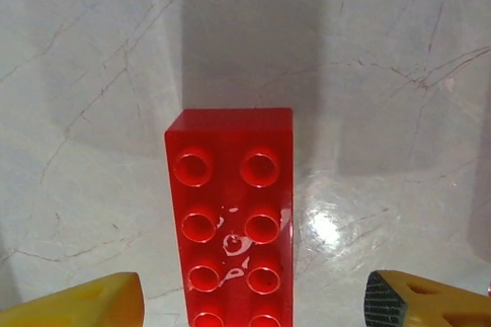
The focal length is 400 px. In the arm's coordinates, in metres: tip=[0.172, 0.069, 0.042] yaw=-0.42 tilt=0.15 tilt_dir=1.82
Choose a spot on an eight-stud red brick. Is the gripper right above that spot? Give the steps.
Eight-stud red brick: pixel (233, 224)
Where the gripper would land: (258, 263)
Offset right in the picture ≈ -0.007 m
Offset up in the picture ≈ 0.010 m
Picture right, in the arm's axes = (cos(yaw), sin(yaw)) = (cos(-0.42), sin(-0.42)) = (0.913, -0.408)
Picture up, in the arm's axes = (-sin(yaw), cos(yaw)) = (0.408, 0.913)
Move = offset right × picture right + offset up × picture up = -0.007 × (0.913, -0.408) + 0.010 × (0.408, 0.913) = (-0.002, 0.012) m
New position = tip + move = (0.172, 0.069) + (-0.002, 0.012) = (0.170, 0.081) m
Distance to move = √((-0.002)² + 0.012²) = 0.012 m
Lined up (within 0.02 m)? 0.012 < 0.02, so yes
